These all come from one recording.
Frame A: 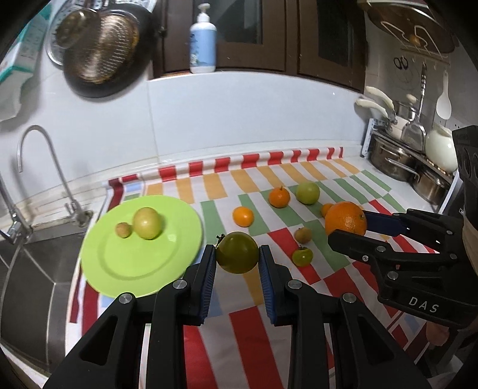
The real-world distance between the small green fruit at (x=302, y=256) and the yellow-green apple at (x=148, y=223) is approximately 229 millimetres.
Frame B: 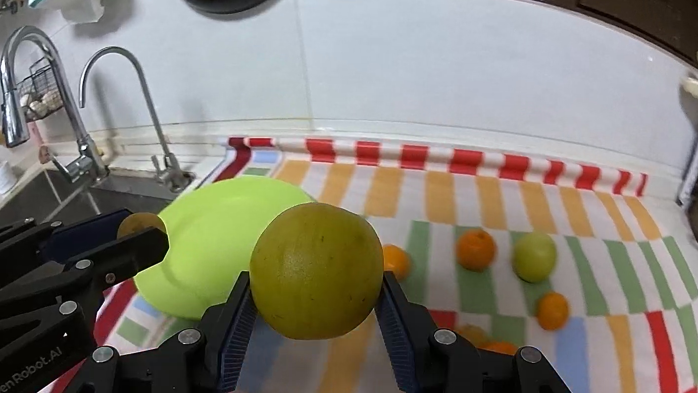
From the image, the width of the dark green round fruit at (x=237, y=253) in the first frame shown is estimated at 27 millimetres.
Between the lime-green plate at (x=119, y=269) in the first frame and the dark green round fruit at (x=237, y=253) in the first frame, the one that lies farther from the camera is the lime-green plate.
